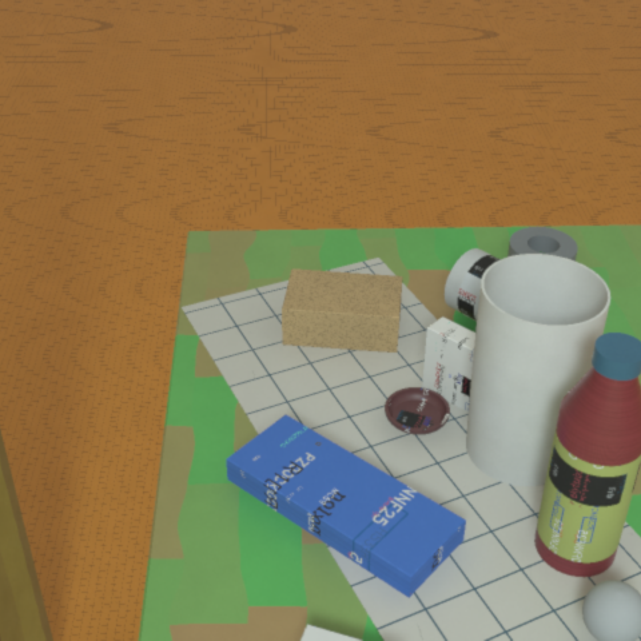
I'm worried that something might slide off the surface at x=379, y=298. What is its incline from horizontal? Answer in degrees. 0
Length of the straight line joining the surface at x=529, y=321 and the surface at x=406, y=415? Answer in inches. 4.9
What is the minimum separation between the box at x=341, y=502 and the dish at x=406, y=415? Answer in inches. 2.2
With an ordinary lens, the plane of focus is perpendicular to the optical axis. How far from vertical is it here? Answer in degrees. 36
